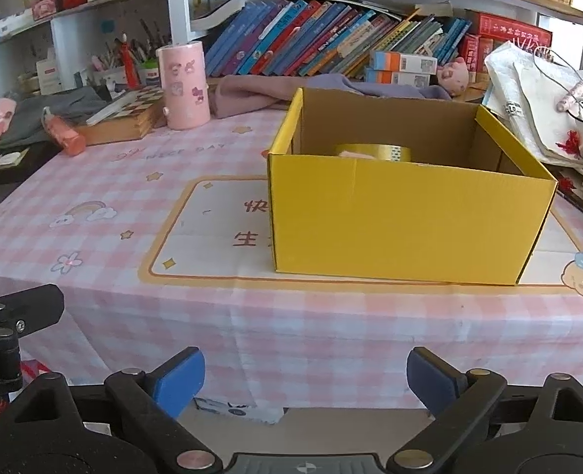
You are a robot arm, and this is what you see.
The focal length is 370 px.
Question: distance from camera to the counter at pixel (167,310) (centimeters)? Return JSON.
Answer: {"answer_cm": 31.7}

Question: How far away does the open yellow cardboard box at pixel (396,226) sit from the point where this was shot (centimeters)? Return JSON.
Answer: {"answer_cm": 28.6}

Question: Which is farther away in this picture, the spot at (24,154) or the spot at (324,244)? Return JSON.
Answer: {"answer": "spot at (24,154)"}

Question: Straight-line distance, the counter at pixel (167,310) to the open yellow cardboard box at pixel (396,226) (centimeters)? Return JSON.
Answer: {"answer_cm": 21.0}

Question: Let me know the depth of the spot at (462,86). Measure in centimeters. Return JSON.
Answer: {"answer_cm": 68.7}

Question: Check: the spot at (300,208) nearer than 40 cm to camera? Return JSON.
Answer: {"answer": true}

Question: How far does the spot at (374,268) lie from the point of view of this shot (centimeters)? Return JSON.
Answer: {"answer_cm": 31.6}

